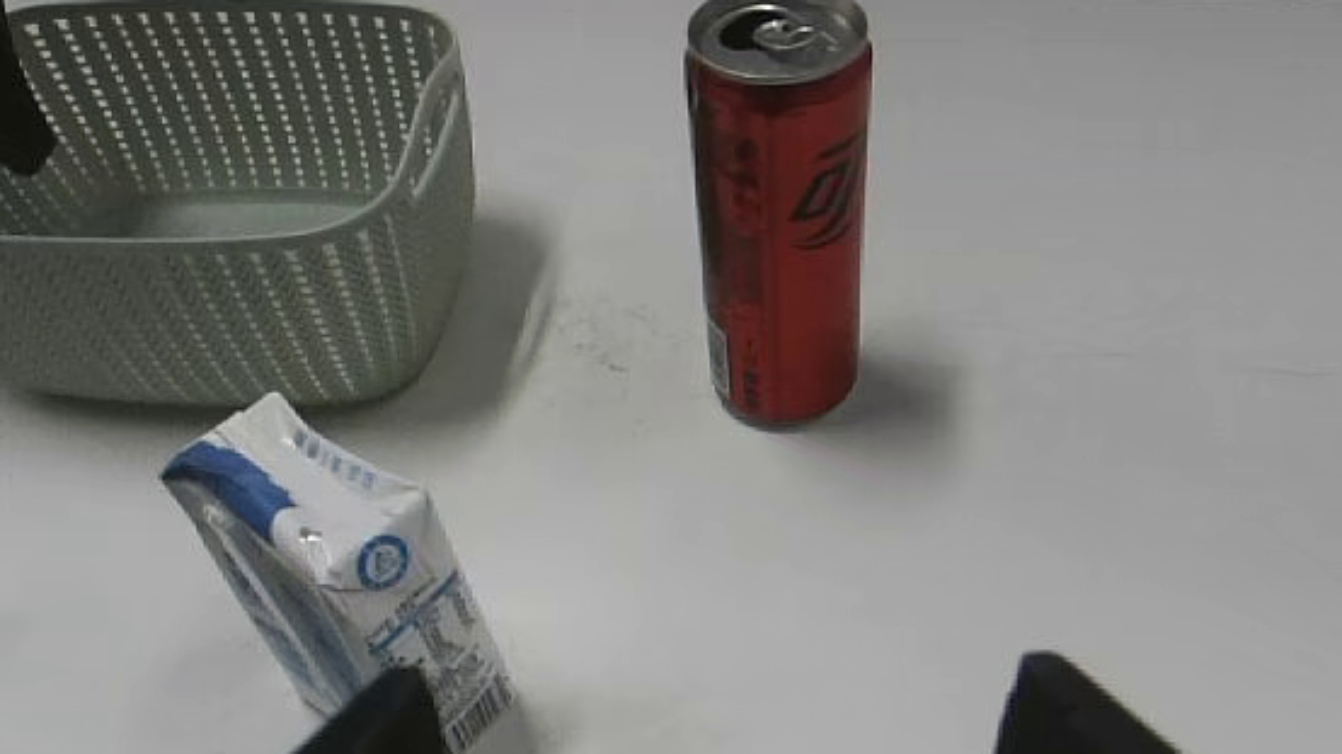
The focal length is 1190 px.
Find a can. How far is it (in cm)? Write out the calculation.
Pixel: (781, 59)
Endpoints: (698, 204), (863, 204)
Size in the image = 863 - 698 = 165 px
Real size ≈ 4.9 cm
Distance = focal length * real size / size in the image = 1190 * 4.9 / 165 = 35.3 cm
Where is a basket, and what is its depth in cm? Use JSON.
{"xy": [204, 192], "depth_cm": 53.5}
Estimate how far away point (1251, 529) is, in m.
0.38
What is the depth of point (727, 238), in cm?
36.1
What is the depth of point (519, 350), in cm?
46.2
